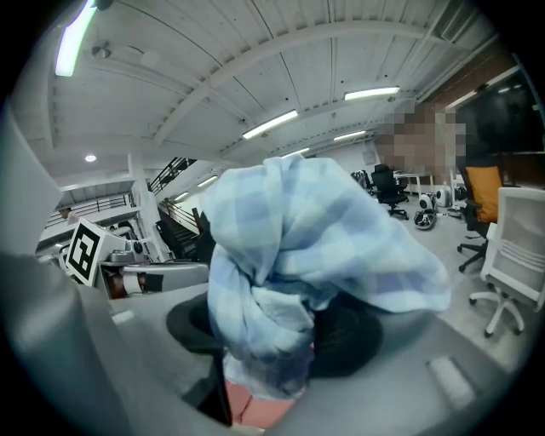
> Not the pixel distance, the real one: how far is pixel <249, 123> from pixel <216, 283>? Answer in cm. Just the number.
352.6
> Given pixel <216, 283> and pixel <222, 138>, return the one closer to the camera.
pixel <216, 283>
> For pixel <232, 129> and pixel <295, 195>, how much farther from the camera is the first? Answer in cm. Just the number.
260.4
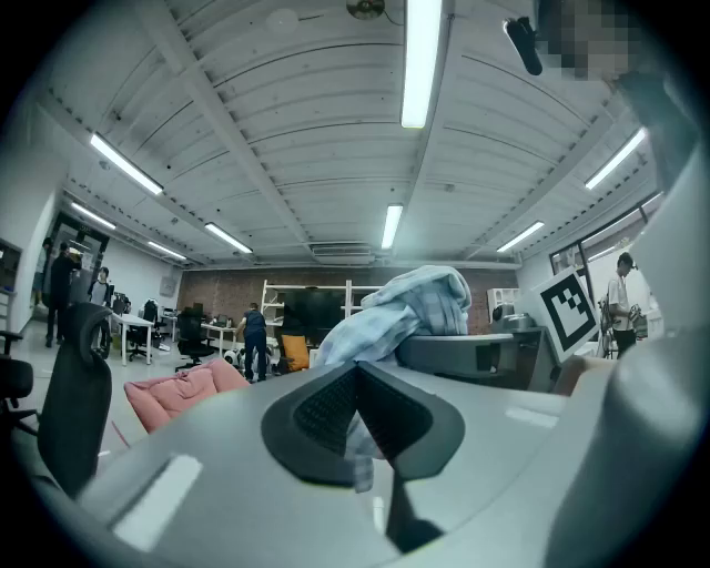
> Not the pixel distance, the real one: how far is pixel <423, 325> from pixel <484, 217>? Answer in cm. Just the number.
372.0
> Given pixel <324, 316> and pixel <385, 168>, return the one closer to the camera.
pixel <385, 168>
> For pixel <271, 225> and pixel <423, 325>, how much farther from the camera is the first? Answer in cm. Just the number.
297.8
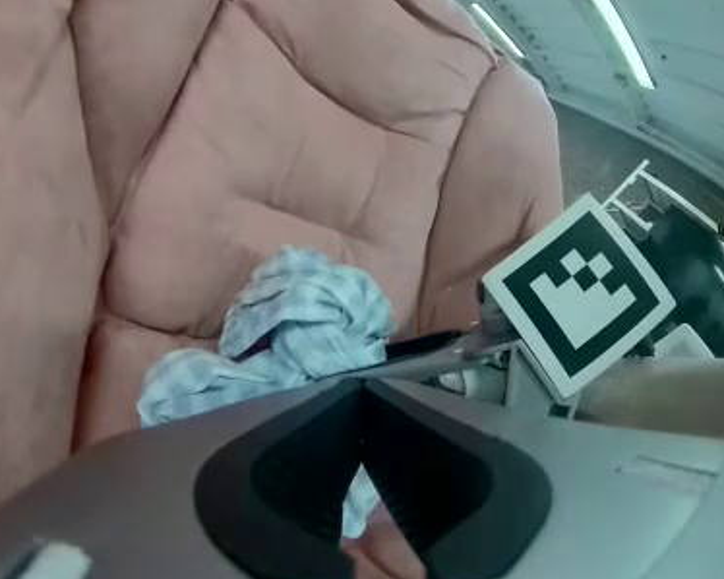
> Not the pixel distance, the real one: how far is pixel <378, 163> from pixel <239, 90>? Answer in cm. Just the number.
18.4
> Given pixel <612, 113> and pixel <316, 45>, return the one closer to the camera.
pixel <316, 45>
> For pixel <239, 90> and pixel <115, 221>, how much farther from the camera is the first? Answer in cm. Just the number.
3.2
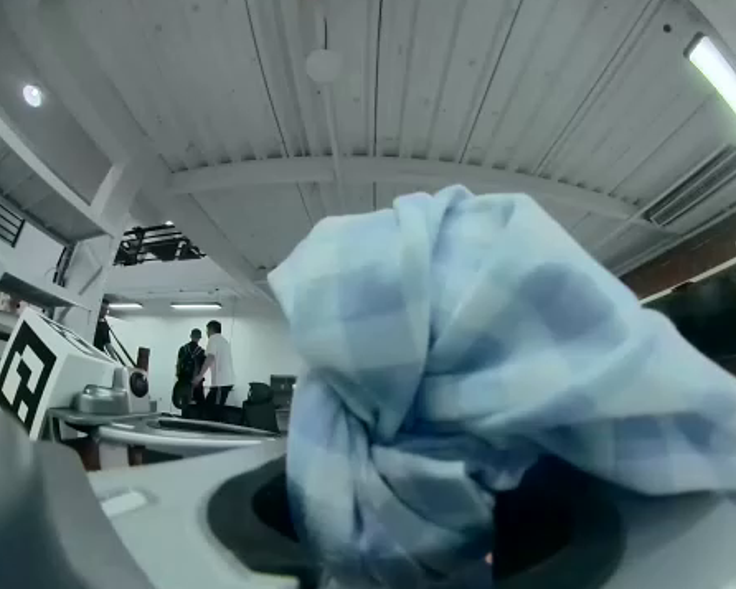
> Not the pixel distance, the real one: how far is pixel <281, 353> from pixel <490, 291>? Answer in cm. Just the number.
492.6
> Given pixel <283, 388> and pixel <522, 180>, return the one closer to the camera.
pixel <522, 180>
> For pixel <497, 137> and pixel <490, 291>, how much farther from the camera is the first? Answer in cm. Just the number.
165.3
